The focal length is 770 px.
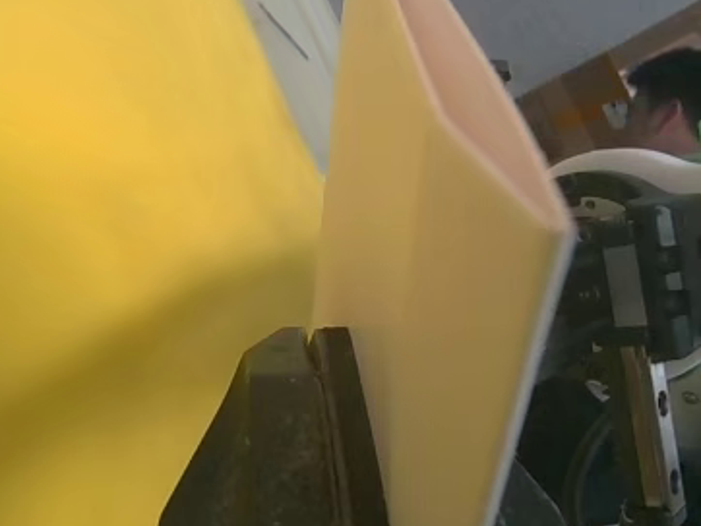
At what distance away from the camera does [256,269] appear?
0.957 feet

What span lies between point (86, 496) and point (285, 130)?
24.8cm

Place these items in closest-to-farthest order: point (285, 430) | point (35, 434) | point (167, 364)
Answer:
point (285, 430), point (35, 434), point (167, 364)

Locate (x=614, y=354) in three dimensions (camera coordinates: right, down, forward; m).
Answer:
(0.058, 0.021, 0.177)

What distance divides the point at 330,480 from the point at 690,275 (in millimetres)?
135

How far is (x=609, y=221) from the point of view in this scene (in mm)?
177

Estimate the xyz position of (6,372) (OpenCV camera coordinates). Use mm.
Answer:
(-77, 24, 162)

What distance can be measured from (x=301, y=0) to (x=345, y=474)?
0.495 metres

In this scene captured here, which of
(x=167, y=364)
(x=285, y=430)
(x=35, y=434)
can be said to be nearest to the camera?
(x=285, y=430)

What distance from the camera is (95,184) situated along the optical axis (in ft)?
0.727

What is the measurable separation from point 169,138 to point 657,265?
173 millimetres

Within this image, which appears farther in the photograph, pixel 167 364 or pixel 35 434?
pixel 167 364

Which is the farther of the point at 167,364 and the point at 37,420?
the point at 167,364

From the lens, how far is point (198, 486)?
6.2cm

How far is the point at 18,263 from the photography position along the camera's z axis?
0.589ft

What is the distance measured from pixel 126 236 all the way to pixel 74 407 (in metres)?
0.064

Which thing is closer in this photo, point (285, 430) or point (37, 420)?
point (285, 430)

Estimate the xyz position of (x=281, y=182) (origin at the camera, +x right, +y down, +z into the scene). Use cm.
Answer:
(-3.3, -3.7, 35.3)

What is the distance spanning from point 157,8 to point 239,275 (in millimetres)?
122

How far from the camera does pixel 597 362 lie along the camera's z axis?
0.595 feet

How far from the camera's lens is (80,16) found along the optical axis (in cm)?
25.4

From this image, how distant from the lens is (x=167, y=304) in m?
0.229

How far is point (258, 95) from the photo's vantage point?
0.370 m
